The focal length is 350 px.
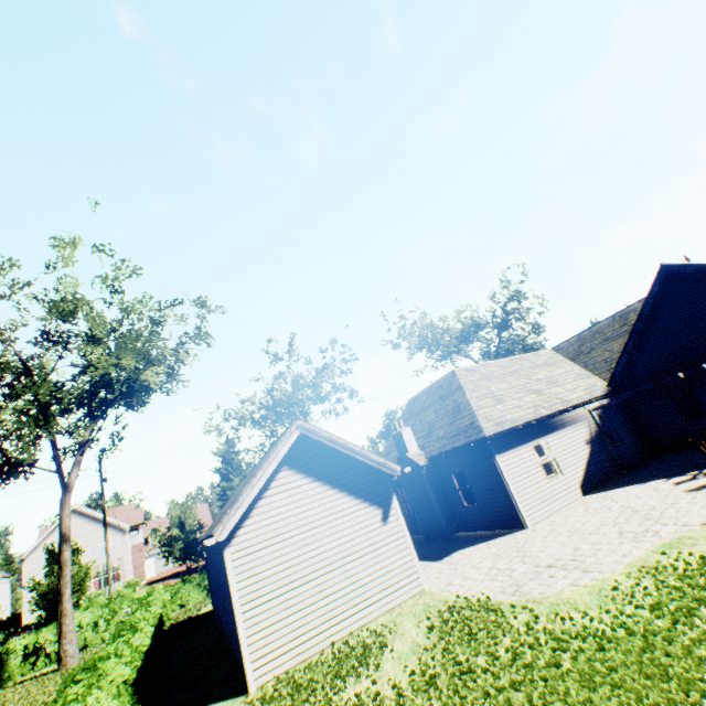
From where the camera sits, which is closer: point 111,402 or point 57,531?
point 111,402

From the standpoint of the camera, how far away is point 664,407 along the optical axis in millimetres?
17000

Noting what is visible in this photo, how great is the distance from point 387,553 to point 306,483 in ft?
10.4

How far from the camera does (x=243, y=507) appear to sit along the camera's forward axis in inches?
358

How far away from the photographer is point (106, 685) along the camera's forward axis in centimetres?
651

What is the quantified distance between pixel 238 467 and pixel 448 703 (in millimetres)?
43117

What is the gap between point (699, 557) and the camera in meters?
6.75

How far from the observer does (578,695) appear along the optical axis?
4.51 m

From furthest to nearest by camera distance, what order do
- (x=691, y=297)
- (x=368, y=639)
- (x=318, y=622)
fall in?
(x=691, y=297) > (x=318, y=622) > (x=368, y=639)

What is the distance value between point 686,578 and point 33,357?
2947 cm

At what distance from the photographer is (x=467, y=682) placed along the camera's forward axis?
5652mm

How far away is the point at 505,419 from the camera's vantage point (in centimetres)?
1497

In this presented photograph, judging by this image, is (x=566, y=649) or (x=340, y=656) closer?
(x=566, y=649)

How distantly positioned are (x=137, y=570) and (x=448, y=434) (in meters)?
48.0

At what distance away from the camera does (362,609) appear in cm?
955

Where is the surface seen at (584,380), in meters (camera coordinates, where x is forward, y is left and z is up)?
(19.86, -13.00, -1.52)

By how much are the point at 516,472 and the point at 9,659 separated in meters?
28.1

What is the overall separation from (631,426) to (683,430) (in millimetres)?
1926

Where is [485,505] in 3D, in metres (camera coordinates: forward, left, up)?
(14.43, -5.43, -6.25)

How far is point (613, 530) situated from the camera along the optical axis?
9.70 metres

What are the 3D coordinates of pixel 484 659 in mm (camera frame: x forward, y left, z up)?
(5973, -2230, -5179)

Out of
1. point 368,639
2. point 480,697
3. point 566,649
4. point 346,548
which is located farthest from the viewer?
point 346,548
